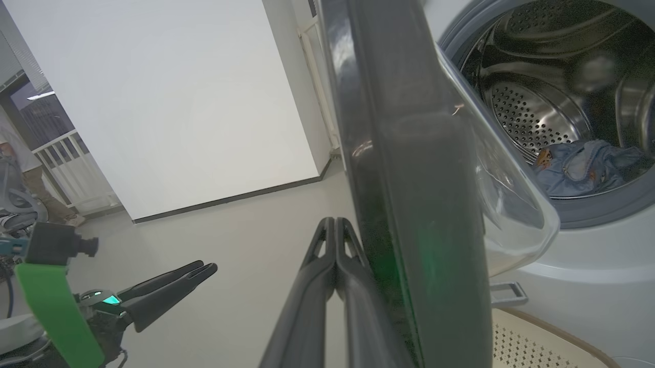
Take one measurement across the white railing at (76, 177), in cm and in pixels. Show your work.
Physical span: about 70.1 cm
Opposite edges: (53, 140), (97, 210)
Span in pixels = sqrt((97 - 53)^2 + (210 - 140)^2) = 83 px
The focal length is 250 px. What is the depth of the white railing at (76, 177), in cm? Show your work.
Distance from the camera = focal length * physical span / span in pixels = 250 * 70.1 / 83 = 211.1 cm
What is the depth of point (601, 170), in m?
0.373
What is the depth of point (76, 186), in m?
2.188
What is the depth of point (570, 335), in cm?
34.7
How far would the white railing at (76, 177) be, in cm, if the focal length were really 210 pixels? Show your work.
Distance from the camera = focal length * physical span / span in pixels = 210 * 70.1 / 83 = 177.4 cm
